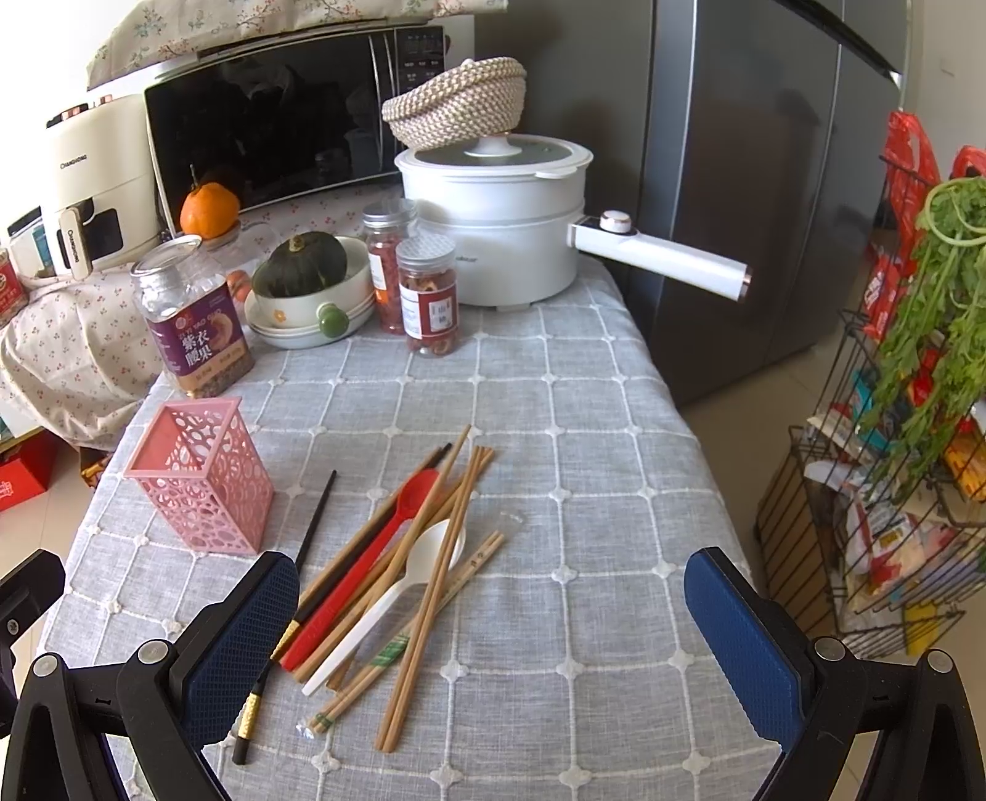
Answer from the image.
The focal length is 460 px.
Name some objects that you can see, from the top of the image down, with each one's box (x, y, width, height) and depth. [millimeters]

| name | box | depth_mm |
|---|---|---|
| black microwave | [145, 24, 308, 210] | 488 |
| woven basket | [382, 57, 144, 93] | 403 |
| white electric pot | [396, 134, 353, 173] | 441 |
| orange fruit | [179, 182, 61, 58] | 432 |
| clear plastic jar | [363, 198, 54, 136] | 423 |
| green pumpkin | [252, 231, 95, 67] | 456 |
| clear plastic jar | [396, 233, 63, 124] | 416 |
| jar with purple label | [130, 235, 124, 164] | 360 |
| pink pen holder | [124, 397, 150, 157] | 325 |
| wooden chopstick | [365, 424, 106, 184] | 318 |
| wooden chopstick | [271, 445, 180, 217] | 280 |
| wooden chopstick | [292, 448, 203, 235] | 237 |
| red spoon | [280, 469, 159, 203] | 344 |
| white plastic spoon | [303, 520, 163, 176] | 303 |
| wooden chopstick | [308, 532, 197, 202] | 241 |

